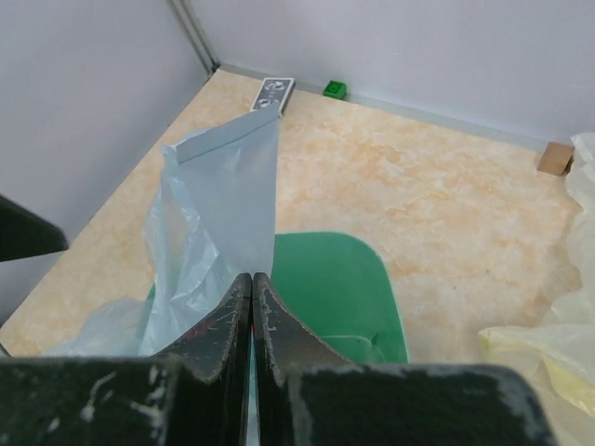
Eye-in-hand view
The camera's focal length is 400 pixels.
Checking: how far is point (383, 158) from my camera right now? 66.6 cm
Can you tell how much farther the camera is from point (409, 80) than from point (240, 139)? 51.7 cm
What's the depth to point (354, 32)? 65.3 cm
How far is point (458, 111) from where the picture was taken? 66.8 cm
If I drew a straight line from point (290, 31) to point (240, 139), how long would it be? 64.9 cm
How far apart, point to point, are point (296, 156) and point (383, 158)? 15.0 cm
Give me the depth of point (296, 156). 71.3 cm
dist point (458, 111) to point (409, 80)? 9.4 cm
